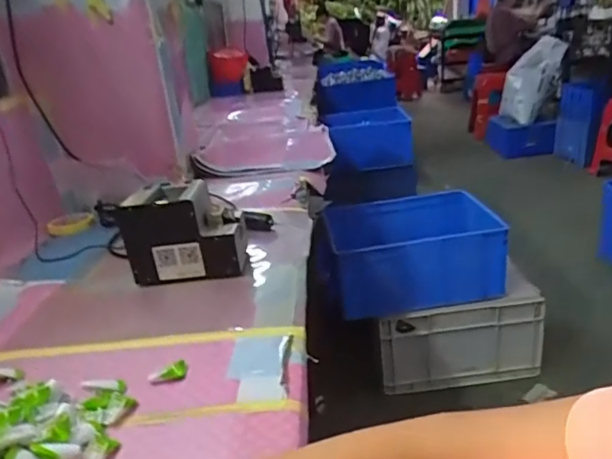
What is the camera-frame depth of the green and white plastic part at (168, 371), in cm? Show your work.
Opposite edges: (150, 383), (187, 362)
Actual span across the view ≈ 5.1 cm
Span in pixels = sqrt((187 - 150)^2 + (383 - 362)^2) = 43 px
Focal length ≈ 530 px
Distance = focal length * actual span / span in pixels = 530 * 5.1 / 43 = 62.9 cm
